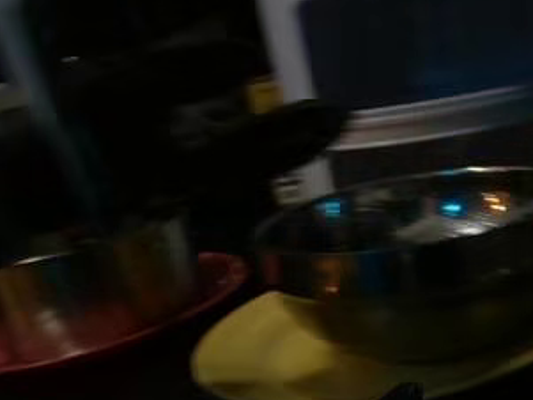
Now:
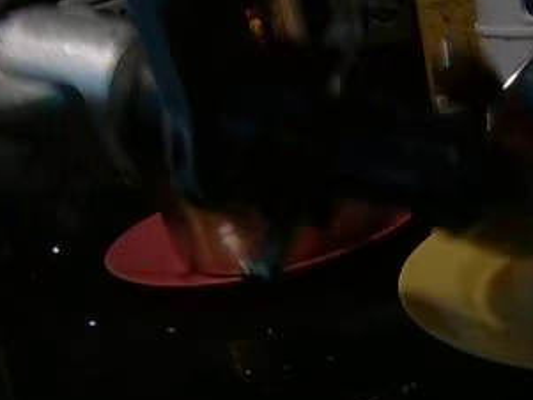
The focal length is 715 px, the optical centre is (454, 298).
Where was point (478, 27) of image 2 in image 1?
hidden
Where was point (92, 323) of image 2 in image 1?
out of view
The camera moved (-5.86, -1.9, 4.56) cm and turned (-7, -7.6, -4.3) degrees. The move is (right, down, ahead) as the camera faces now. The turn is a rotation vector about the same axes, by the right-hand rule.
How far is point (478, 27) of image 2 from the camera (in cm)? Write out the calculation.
In image 1: hidden, so can't triangulate
Estimated depth ≈ 48.9 cm
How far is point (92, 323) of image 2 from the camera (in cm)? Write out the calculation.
In image 1: out of view, so can't triangulate
Estimated depth ≈ 40.7 cm
